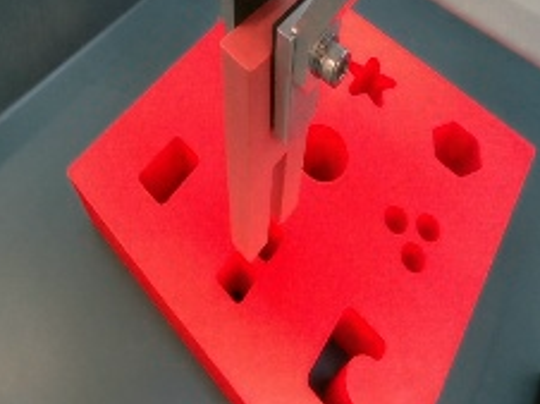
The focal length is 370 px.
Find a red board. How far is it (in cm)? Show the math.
Location: (338, 345)
Edge pixels: (202, 358), (464, 96)
Apparent span = √((464 - 202)² + (358 - 96)²) = 371 px
Real span ≈ 23.0 cm
Depth = focal length × real span / apparent span = 370 × 23.0 / 371 = 22.9 cm
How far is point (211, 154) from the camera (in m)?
0.245
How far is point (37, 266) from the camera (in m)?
0.258
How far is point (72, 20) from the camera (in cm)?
33.0
